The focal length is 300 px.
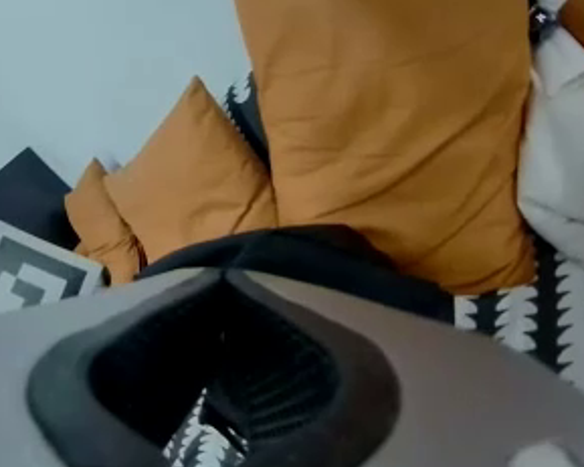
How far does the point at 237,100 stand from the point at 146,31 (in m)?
0.280

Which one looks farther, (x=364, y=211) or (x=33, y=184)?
(x=33, y=184)

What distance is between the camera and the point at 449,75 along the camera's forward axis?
27.8cm

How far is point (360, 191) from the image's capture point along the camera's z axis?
38.6 cm

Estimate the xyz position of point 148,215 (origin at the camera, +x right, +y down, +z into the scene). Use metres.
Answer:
(-0.335, -0.028, 0.682)

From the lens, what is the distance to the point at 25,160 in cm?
109.9

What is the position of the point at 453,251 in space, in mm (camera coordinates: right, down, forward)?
(184, 29, 356)

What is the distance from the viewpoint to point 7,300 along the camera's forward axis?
12.0cm

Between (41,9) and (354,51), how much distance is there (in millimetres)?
871

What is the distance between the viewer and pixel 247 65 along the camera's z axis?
54.2 cm

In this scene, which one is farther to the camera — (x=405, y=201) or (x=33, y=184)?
(x=33, y=184)

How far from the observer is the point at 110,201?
36.39 inches

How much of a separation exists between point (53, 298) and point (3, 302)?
0.027m

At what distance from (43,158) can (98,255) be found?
646mm

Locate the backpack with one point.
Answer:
[328,253]

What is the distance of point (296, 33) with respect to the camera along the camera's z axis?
0.324 m

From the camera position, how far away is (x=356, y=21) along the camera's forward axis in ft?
0.931

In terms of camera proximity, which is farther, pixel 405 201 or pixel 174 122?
pixel 174 122
